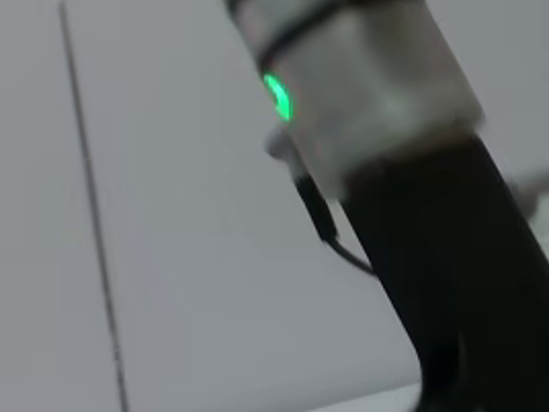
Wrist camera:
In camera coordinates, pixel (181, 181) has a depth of 91 cm.
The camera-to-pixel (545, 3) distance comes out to 98 cm.
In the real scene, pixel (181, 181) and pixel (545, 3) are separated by 33 cm, point to point.
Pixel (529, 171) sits 98 cm from the camera.
